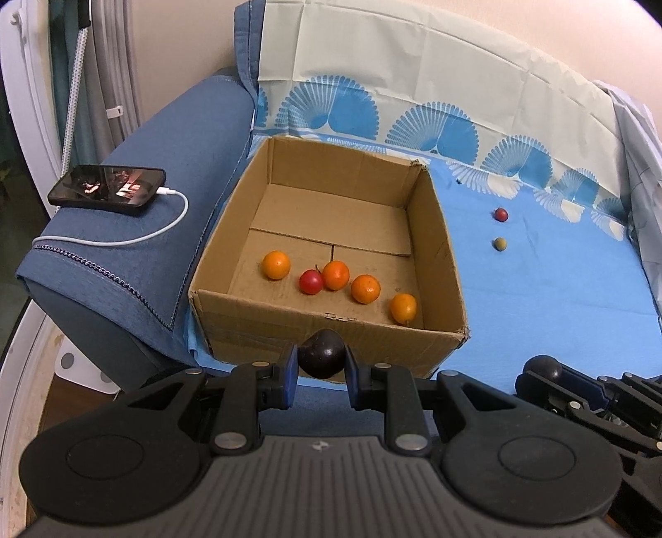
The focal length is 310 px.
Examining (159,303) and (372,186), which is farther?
(372,186)

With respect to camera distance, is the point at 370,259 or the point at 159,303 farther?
the point at 370,259

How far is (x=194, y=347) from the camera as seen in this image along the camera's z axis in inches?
13.37

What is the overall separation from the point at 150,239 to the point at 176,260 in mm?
51

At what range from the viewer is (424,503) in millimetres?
41

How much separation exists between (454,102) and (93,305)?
0.868m

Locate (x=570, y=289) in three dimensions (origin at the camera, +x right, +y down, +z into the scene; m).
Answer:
(0.554, 0.029, 0.526)

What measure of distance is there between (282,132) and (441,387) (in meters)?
0.768

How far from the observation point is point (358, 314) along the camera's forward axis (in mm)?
406

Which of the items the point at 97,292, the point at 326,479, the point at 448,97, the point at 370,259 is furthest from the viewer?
the point at 448,97

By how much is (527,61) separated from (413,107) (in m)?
0.402

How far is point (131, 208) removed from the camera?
0.284 meters

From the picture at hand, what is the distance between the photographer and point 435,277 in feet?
1.287

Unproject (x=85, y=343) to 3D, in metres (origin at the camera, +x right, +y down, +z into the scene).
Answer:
(-0.297, 0.084, 0.294)

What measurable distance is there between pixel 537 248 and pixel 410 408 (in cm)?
71.9

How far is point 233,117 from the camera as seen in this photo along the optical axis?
1.822 feet

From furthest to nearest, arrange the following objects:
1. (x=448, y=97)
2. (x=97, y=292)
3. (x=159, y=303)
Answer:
1. (x=448, y=97)
2. (x=159, y=303)
3. (x=97, y=292)

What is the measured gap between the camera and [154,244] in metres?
0.304

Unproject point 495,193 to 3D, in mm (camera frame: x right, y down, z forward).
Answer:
(464, -224, 713)

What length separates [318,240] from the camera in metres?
0.484

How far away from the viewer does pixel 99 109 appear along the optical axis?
1.906ft

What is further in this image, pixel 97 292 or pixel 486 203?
pixel 486 203

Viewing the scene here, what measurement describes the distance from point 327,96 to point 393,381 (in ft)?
2.465
